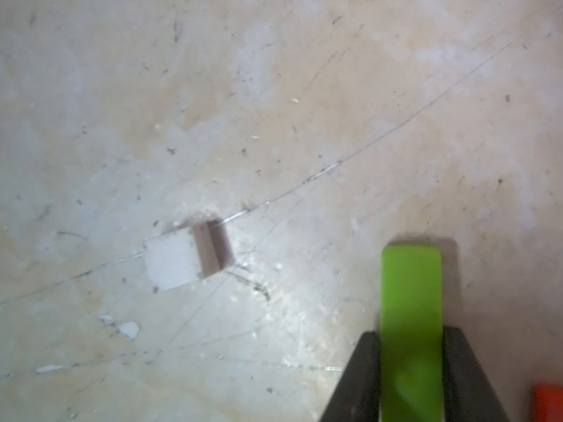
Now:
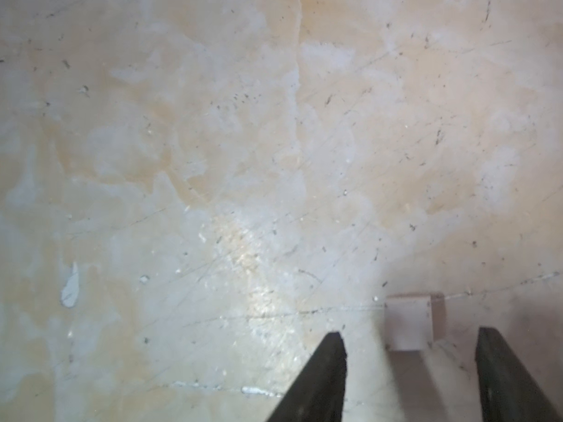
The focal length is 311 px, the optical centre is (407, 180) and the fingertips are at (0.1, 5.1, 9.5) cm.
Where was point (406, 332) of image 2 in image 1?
[169, 269]
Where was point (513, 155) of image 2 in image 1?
[269, 32]
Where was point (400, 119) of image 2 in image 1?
[125, 19]
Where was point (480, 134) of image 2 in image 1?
[224, 14]
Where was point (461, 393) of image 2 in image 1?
[261, 315]
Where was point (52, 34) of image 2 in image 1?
out of view
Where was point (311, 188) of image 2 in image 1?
[44, 135]
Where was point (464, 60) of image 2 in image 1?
out of view
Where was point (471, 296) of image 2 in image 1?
[252, 211]
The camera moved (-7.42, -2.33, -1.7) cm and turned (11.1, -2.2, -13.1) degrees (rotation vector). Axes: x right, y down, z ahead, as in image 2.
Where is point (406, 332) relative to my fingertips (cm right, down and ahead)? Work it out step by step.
Same point in image 1: (169, 269)
Lens distortion: small
With the camera's turn undone = (169, 269) rotated by (-11.1, 2.2, 13.1) degrees = (153, 276)
Disparity in x = 153 − 406 = -253 px
Pixels from centre = 153 − 407 = -254 px
Depth = (focal length × move right − pixels from centre × move ahead) / disparity = (311 × (-7.42) − (-254) × (-1.7)) / (-253) = (-2307.62 − 431.8) / (-253) = -2739.42 / (-253) = 10.8 cm
Right of the camera ≈ 0.0 cm
Down from the camera ≈ 4.9 cm
From the fingertips = (right, down, depth) − fingertips = (0.0, 4.9, 10.8) − (0.1, 5.1, 9.5) = (-0.1, -0.2, 1.3) cm
Between the fingers? maybe
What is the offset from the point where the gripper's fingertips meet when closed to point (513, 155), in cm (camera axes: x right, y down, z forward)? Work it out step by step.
Same point in image 1: (269, 32)
Lens distortion: small
With the camera's turn undone = (269, 32) rotated by (-11.1, 2.2, 13.1) degrees = (320, 78)
Disparity in x = 320 − 513 = -193 px
Pixels from centre = 320 − 407 = -87 px
Depth = (focal length × move right − pixels from centre × move ahead) / disparity = (311 × (-7.42) − (-87) × (-1.7)) / (-193) = (-2307.62 − 147.9) / (-193) = -2455.52 / (-193) = 12.7 cm
Right of the camera = (x − centre x) × depth / focal length = (513 − 407) × 12.7 / 311 = 4.3 cm
Down from the camera = (y − centre y) × depth / focal length = (155 − 180) × 12.7 / 311 = -1.0 cm
From the fingertips = (right, down, depth) − fingertips = (4.3, -1.0, 12.7) − (0.1, 5.1, 9.5) = (4.2, -6.1, 3.2) cm
Between the fingers? no
